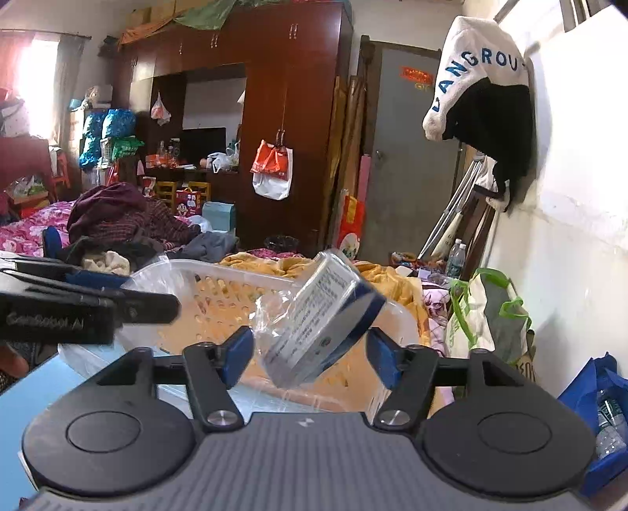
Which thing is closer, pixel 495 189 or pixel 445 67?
pixel 445 67

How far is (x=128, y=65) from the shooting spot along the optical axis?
2.29m

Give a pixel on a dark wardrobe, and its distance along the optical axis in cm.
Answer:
(298, 118), 211.1 cm

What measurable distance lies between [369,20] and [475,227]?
2.26m

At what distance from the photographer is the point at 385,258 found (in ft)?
8.44

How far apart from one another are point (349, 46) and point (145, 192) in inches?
93.65

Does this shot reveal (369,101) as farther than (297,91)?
Yes

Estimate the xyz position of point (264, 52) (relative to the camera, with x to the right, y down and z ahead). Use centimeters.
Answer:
(-38.7, -174.8, 196.8)

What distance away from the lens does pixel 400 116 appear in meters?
2.18

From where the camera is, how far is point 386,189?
242.3 cm

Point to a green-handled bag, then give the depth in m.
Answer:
(487,315), 0.590 m

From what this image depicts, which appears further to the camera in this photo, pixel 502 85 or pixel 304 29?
pixel 304 29

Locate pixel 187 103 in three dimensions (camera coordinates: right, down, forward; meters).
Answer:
(-1.384, -1.780, 2.734)

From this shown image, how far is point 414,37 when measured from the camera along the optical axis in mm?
1998

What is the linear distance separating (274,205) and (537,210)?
1958 mm

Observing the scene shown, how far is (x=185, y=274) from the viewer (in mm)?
290

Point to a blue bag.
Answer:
(589,397)

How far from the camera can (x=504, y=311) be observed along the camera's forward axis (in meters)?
0.58

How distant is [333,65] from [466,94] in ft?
4.83

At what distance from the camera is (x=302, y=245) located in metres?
2.44
